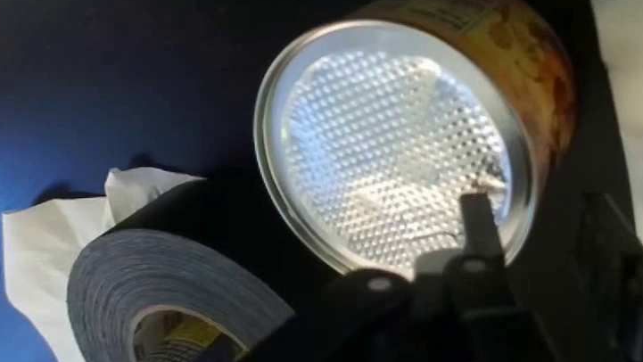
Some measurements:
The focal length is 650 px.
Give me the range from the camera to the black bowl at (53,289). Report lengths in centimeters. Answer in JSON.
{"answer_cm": null}
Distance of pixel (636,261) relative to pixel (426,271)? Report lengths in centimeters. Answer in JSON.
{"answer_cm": 4.3}
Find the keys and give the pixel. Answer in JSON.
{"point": null}
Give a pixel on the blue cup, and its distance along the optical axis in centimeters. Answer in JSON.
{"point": null, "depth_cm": null}
